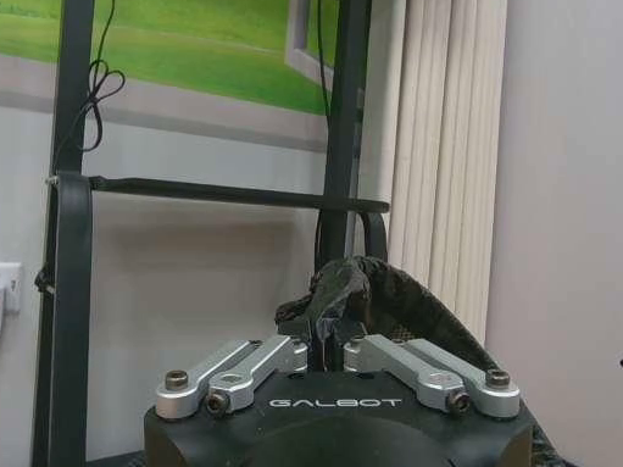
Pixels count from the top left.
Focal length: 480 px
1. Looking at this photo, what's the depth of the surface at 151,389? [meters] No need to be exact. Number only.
0.94
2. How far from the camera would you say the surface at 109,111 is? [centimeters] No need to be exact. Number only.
85
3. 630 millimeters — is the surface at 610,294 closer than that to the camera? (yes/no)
no
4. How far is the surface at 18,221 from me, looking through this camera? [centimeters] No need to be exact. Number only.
79
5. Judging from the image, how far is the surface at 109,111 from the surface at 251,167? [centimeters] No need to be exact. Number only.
30
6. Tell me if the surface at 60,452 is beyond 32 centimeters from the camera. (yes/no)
yes
